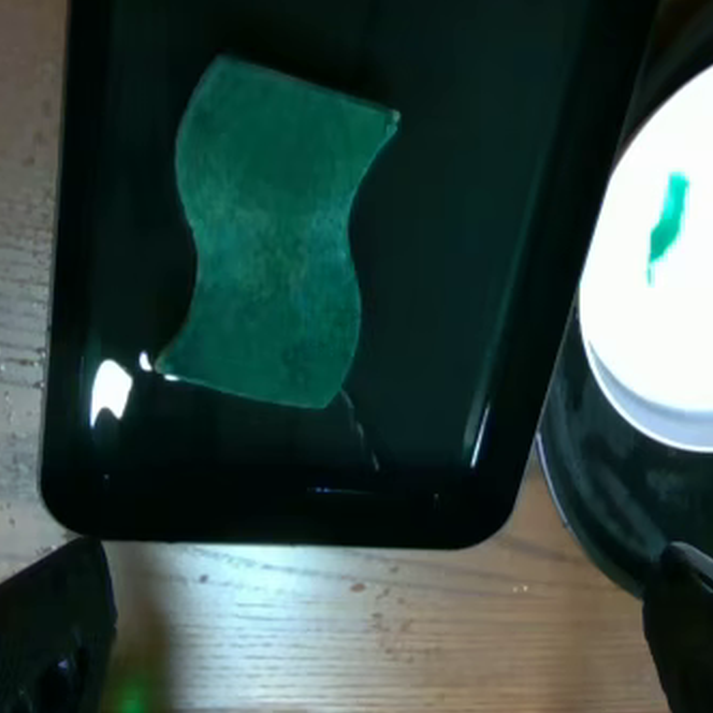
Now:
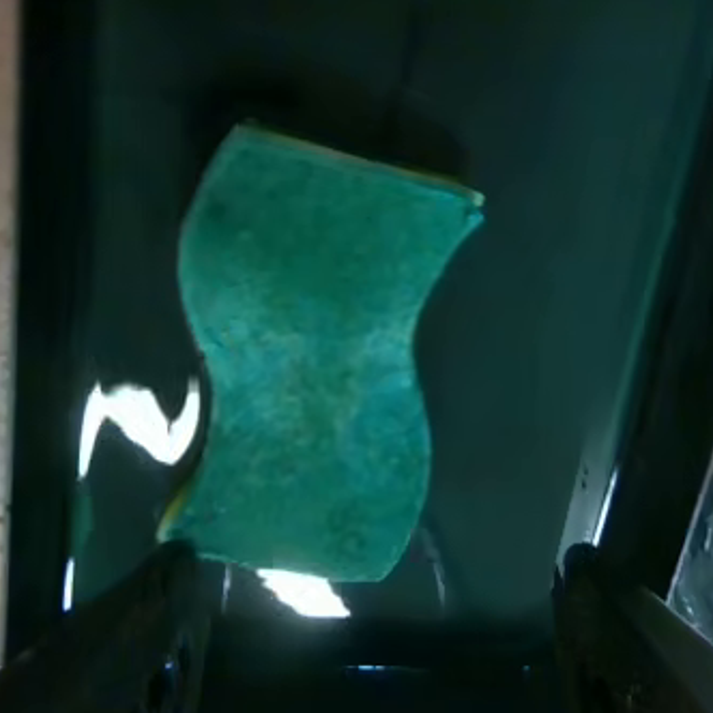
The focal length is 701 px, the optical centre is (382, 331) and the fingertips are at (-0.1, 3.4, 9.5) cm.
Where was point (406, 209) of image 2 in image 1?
[342, 120]
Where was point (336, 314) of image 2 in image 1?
[289, 195]
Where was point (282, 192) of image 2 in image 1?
[251, 104]
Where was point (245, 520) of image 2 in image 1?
[221, 355]
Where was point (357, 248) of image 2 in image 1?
[306, 148]
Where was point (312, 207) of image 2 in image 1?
[273, 116]
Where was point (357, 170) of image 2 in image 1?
[306, 89]
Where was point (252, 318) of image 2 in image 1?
[228, 199]
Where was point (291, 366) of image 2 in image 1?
[257, 235]
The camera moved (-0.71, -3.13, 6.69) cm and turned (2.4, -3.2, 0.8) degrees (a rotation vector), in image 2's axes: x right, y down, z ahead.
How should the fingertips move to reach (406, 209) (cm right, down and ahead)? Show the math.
Match in image 1: (342, 120)
Lens distortion: small
Corrected for the turn = (342, 120) rotated by (-2.4, 3.2, -0.8) degrees = (379, 152)
Disparity in y = 152 - 209 = -57 px
Pixels from centre = 152 - 331 = -179 px
Depth = (focal length · move down - pixels from centre · move ahead) / disparity = (701 · (-3.13) - (-179) · 6.69) / (-57) = (-2194.13 - (-1197.51)) / (-57) = -996.62 / (-57) = 17.5 cm
Right of the camera = (x - centre x) · depth / focal length = (406 - 382) · 17.5 / 701 = 0.6 cm
Down from the camera = (y - centre y) · depth / focal length = (209 - 331) · 17.5 / 701 = -3.0 cm
From the fingertips = (right, down, depth) - fingertips = (0.6, -3.0, 17.5) - (-0.1, 3.4, 9.5) = (0.7, -6.4, 8.0) cm
Between the fingers? no
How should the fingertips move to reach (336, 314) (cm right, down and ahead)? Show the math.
Match in image 1: (289, 195)
Lens distortion: small
Corrected for the turn = (289, 195) rotated by (-2.4, 3.2, -0.8) degrees = (327, 227)
Disparity in y = 227 - 314 = -87 px
Pixels from centre = 227 - 331 = -104 px
Depth = (focal length · move down - pixels from centre · move ahead) / disparity = (701 · (-3.13) - (-104) · 6.69) / (-87) = (-2194.13 - (-695.76)) / (-87) = -1498.37 / (-87) = 17.2 cm
Right of the camera = (x - centre x) · depth / focal length = (336 - 382) · 17.2 / 701 = -1.1 cm
Down from the camera = (y - centre y) · depth / focal length = (314 - 331) · 17.2 / 701 = -0.4 cm
From the fingertips = (right, down, depth) - fingertips = (-1.1, -0.4, 17.2) - (-0.1, 3.4, 9.5) = (-1.0, -3.8, 7.7) cm
Between the fingers? no
